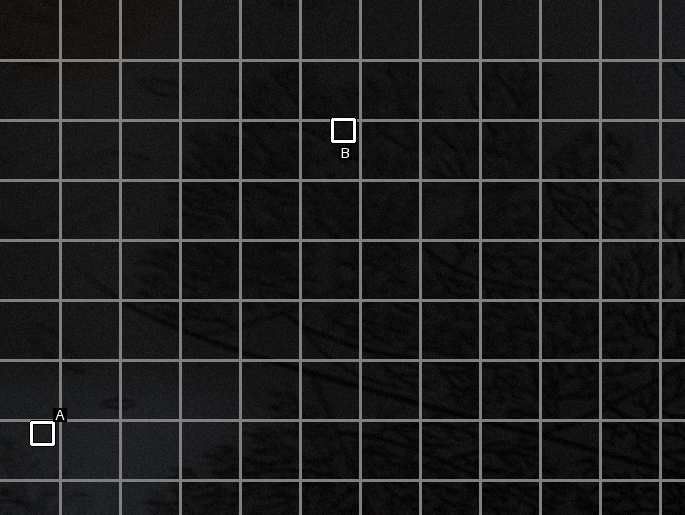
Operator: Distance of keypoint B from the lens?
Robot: 12.8 cm from the camera.
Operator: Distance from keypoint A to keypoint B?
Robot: Roughly 5.7 cm in a straight line.
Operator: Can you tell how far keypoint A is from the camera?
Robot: 13.3 cm.
